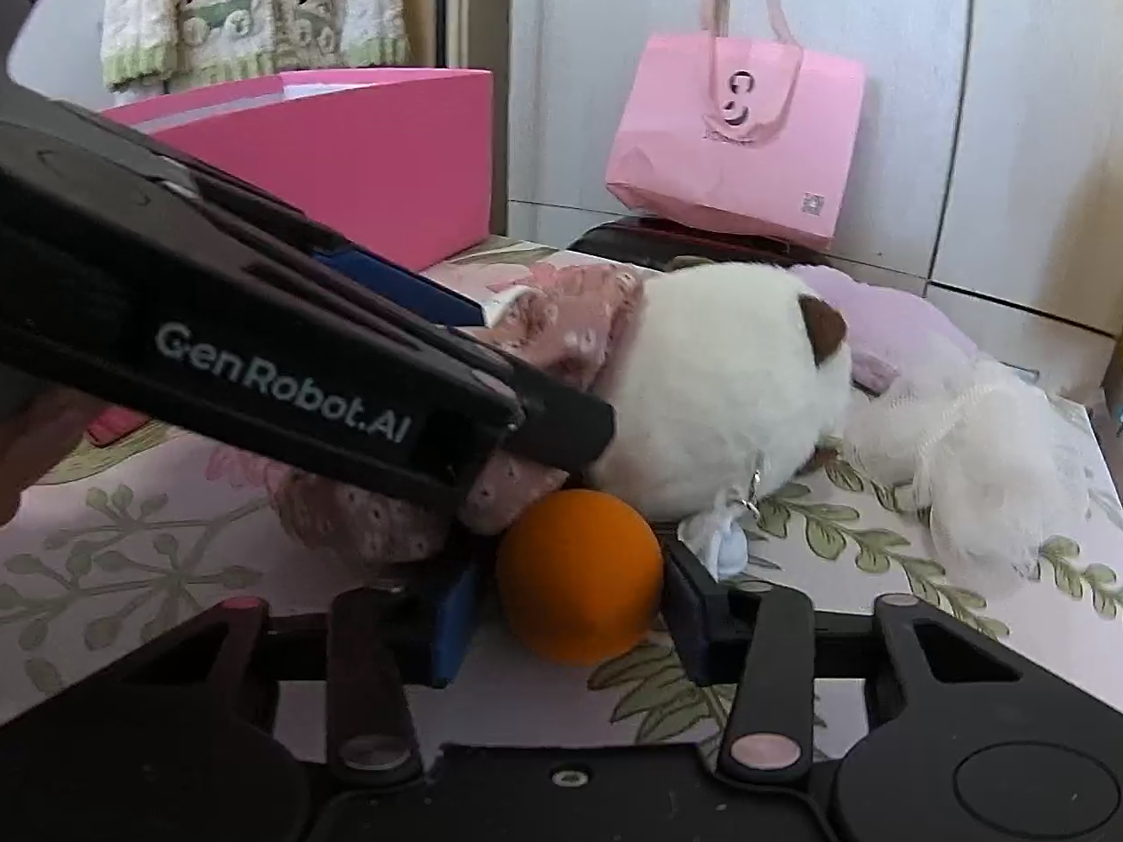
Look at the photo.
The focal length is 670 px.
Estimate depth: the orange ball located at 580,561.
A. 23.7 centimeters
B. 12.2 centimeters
B
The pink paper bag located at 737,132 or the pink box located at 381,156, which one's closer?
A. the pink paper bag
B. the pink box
B
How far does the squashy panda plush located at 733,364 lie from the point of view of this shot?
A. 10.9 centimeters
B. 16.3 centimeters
B
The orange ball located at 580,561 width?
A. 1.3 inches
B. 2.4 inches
A
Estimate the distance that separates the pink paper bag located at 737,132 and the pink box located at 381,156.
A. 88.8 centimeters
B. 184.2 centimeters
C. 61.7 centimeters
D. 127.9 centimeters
C
